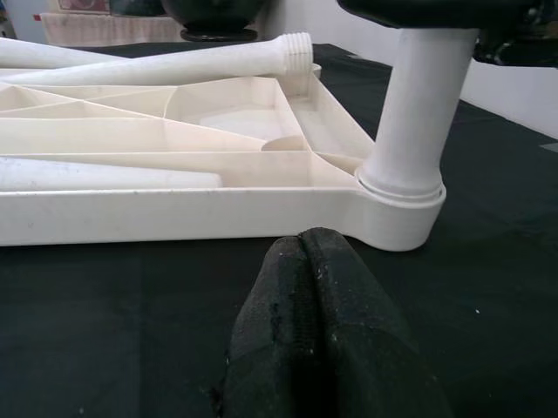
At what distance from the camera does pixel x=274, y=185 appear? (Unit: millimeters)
about 241 mm
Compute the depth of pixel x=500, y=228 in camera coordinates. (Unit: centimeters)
about 25.4 cm
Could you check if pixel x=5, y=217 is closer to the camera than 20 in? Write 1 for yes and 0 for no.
1
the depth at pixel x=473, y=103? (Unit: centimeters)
about 52.2 cm
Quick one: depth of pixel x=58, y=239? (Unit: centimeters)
about 20.3 cm
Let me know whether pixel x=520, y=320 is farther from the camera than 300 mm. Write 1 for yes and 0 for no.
0
